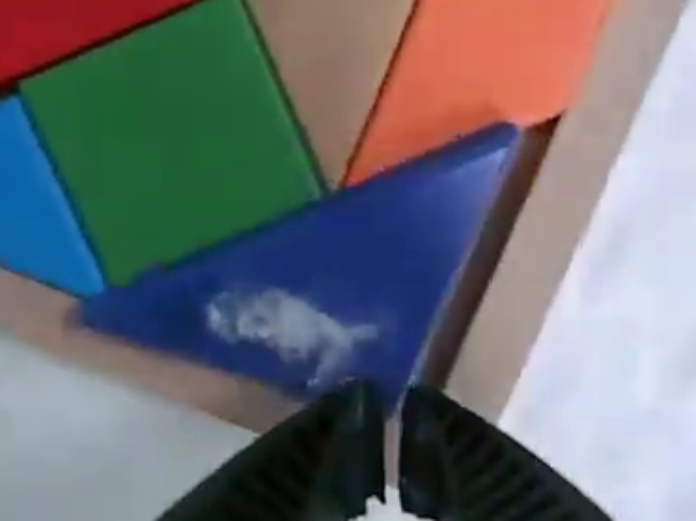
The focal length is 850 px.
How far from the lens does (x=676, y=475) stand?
142mm

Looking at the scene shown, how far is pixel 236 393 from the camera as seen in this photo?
0.462 feet

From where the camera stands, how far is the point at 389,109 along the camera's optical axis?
5.10 inches

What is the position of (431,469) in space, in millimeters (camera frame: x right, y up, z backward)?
(12, -29, -117)

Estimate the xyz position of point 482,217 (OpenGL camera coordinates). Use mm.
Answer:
(21, 7, -130)

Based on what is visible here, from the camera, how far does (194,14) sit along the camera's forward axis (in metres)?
0.134

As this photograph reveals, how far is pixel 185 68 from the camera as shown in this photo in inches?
5.31

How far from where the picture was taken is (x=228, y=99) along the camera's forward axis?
0.440 ft

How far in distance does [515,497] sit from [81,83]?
3.57 inches

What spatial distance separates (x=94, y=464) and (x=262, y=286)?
0.045 metres

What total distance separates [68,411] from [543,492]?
0.086 meters

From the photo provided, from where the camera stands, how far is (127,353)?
0.467ft

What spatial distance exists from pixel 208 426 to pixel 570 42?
0.085 m

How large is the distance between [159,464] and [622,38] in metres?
0.102

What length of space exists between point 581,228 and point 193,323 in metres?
0.064

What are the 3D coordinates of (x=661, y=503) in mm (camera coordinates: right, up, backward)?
(54, -42, -142)

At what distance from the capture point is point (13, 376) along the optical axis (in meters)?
0.151

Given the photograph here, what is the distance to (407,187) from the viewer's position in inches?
5.07
